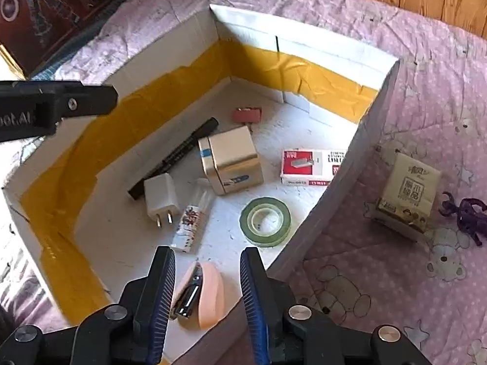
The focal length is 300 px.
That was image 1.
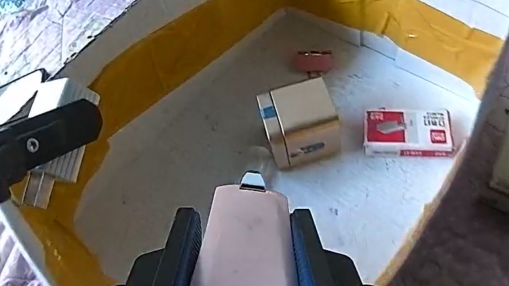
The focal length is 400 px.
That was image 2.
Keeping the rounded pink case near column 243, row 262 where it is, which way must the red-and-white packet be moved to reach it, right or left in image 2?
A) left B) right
A) left
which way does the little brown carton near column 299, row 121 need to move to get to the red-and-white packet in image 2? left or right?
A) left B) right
B) right
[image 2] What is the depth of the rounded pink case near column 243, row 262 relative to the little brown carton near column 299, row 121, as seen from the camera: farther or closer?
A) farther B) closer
B) closer
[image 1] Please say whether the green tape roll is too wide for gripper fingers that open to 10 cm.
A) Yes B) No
B) No
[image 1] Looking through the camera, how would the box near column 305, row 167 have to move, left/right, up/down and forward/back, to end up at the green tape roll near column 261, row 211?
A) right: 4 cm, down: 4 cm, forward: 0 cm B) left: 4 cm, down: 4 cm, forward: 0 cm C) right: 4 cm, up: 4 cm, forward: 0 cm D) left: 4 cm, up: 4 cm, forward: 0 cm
B) left: 4 cm, down: 4 cm, forward: 0 cm
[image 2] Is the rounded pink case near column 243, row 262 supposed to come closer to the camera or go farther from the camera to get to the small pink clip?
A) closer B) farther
B) farther
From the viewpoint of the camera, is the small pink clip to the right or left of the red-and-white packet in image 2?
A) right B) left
B) left
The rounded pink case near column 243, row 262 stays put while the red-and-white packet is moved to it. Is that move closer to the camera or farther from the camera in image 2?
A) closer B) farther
A) closer
